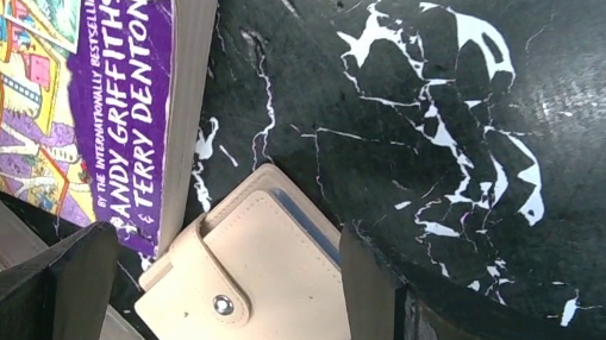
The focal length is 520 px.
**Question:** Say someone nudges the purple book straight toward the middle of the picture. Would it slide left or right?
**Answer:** right

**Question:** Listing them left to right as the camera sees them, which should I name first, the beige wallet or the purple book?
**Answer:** the purple book

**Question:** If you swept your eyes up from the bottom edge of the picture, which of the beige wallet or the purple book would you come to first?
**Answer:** the beige wallet

